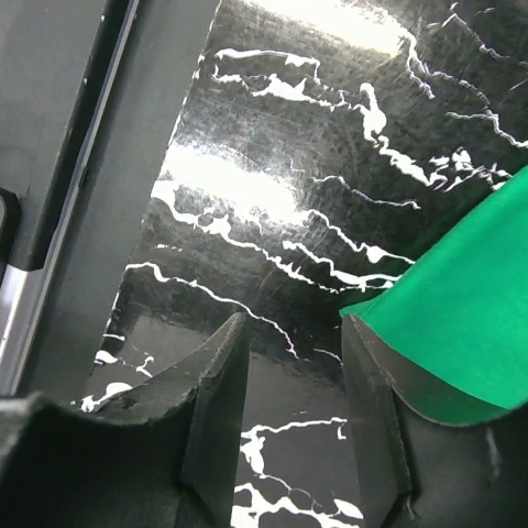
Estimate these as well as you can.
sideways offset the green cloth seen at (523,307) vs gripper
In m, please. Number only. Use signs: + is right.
+0.100
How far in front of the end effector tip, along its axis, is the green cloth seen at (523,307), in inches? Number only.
1.0
